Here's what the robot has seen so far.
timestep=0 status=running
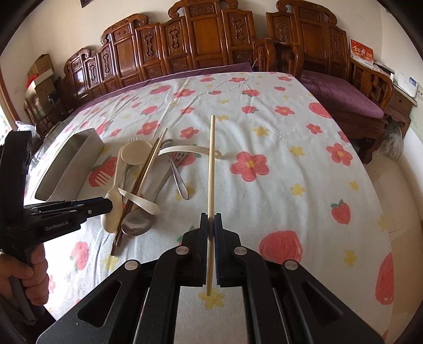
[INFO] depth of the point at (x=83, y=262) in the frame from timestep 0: 6.3 inches
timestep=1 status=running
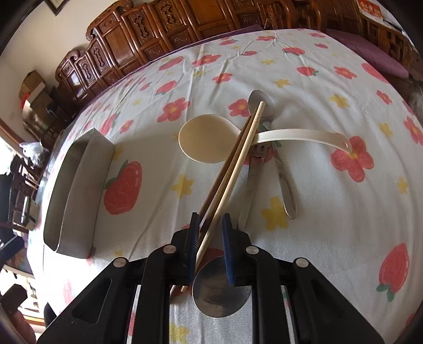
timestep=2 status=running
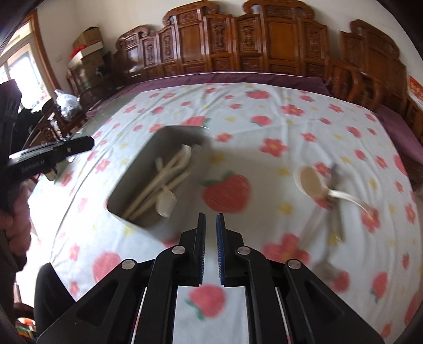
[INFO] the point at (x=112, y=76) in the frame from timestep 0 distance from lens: 42.3 inches
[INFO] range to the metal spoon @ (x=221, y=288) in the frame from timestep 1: 3.3 inches
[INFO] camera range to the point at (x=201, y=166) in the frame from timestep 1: 6.5 inches
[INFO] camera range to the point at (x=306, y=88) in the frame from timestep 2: 27.8 inches
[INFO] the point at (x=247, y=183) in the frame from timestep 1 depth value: 5.5 inches
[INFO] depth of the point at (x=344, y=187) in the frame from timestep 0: 7.0 inches
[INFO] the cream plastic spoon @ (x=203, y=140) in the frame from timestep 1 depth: 6.0 inches
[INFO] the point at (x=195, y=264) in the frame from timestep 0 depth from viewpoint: 2.8 inches
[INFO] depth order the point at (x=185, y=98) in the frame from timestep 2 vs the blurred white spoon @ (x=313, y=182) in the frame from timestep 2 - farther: The point at (x=185, y=98) in the frame from timestep 2
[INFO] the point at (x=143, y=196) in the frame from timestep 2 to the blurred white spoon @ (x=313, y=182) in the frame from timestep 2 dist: 11.3 inches
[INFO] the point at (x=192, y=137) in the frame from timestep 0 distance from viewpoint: 11.3 inches
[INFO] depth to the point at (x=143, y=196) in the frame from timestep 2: 10.6 inches
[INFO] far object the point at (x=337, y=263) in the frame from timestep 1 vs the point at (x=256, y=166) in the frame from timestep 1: The point at (x=256, y=166) in the frame from timestep 1
